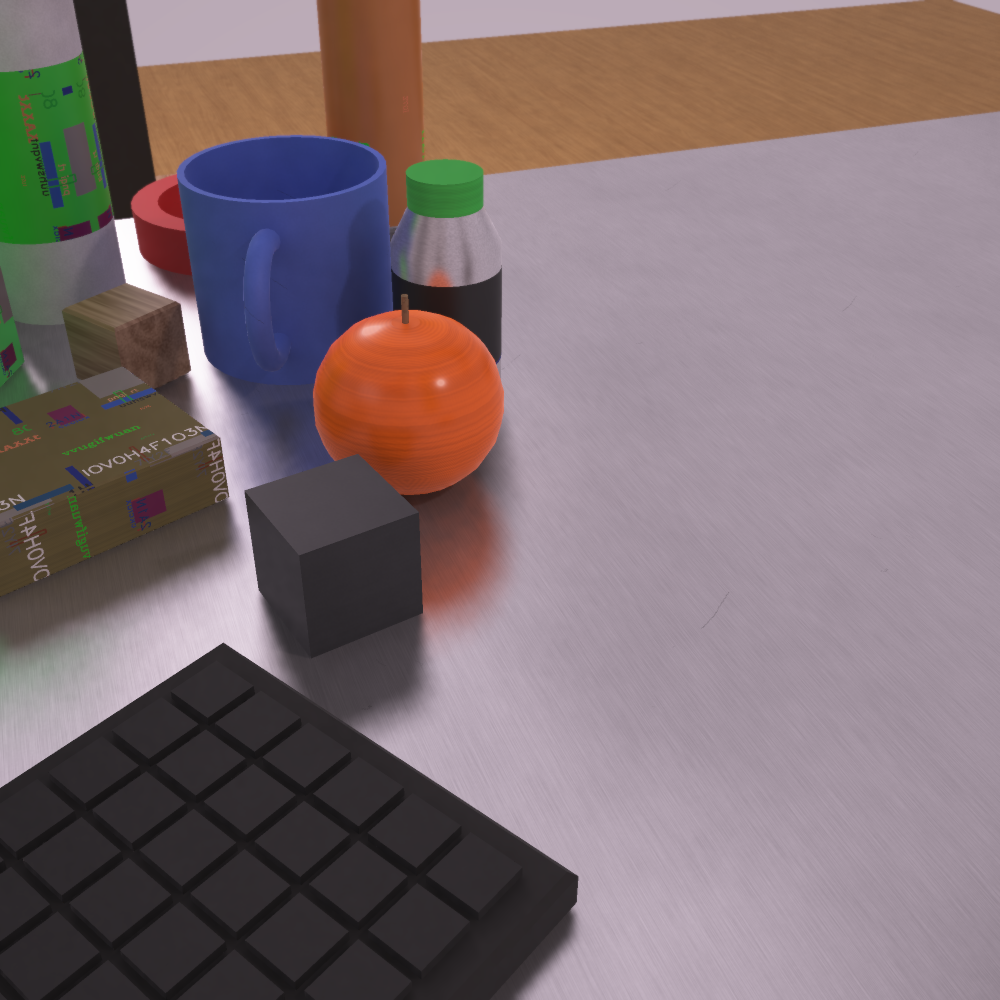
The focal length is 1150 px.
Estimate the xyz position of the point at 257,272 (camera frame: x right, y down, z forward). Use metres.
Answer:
(-0.092, -0.086, 0.435)

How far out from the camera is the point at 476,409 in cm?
39.6

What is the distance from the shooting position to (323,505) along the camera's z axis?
351 millimetres

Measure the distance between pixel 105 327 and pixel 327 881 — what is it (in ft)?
0.924

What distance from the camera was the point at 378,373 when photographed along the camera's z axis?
1.269 feet

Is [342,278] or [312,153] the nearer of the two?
[342,278]

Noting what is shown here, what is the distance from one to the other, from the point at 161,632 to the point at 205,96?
433.1cm

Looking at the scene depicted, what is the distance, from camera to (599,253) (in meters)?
0.618

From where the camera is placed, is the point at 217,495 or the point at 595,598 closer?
the point at 595,598

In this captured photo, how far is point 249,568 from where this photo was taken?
0.389 metres

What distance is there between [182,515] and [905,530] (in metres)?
0.258

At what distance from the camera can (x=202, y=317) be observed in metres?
0.500

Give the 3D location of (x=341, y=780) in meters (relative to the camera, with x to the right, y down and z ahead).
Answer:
(-0.040, 0.071, 0.290)

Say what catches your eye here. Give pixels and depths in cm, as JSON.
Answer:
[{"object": "cube", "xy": [128, 335], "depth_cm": 46.8}]

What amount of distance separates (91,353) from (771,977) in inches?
14.20

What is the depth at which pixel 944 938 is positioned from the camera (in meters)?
0.273

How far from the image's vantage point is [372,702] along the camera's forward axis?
1.105 ft

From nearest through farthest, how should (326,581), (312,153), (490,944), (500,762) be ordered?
1. (490,944)
2. (500,762)
3. (326,581)
4. (312,153)
